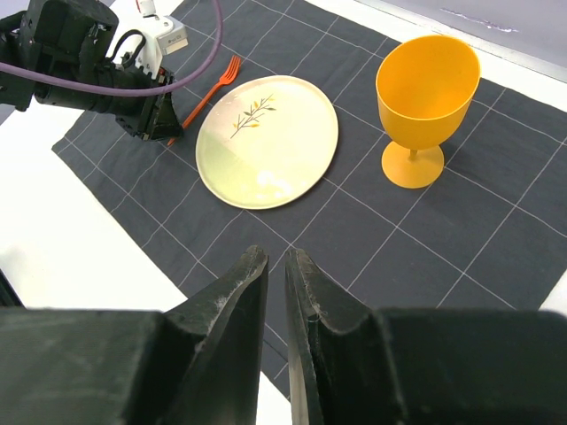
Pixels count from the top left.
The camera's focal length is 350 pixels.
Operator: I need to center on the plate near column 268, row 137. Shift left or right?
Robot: left
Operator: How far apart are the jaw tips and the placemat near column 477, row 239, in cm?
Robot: 32.7
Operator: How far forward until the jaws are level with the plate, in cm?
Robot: 31.8
